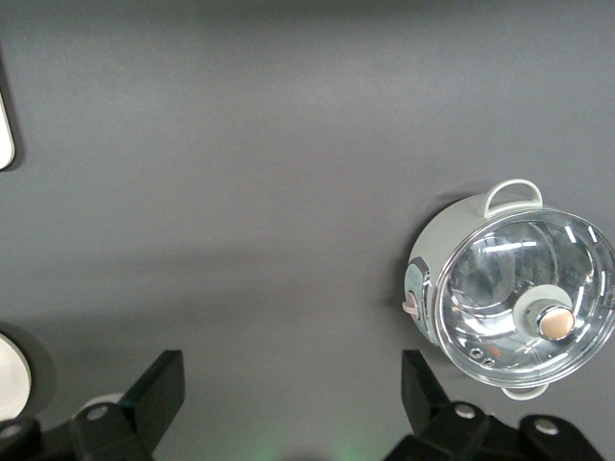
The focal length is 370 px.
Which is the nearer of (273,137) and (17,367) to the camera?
(273,137)

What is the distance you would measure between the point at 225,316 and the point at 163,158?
0.864 feet

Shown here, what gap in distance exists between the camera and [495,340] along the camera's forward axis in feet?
1.632

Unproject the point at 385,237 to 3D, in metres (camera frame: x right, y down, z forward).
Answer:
(0.118, 0.009, 0.578)

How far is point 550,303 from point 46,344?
0.743m

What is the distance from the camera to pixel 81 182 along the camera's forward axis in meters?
0.546

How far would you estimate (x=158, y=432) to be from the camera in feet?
0.422

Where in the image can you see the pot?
(515, 287)

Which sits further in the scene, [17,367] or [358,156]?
[17,367]

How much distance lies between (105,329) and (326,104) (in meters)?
0.502

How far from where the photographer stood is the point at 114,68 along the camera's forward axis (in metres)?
0.510

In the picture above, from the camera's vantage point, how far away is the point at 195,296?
594 mm

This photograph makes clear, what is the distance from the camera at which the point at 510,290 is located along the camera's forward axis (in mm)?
552

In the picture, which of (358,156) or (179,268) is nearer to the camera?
(358,156)

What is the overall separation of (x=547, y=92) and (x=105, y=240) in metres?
0.691

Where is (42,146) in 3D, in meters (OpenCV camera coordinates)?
(-0.386, -0.124, 0.532)

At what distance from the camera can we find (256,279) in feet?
1.934

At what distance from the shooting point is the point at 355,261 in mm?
586
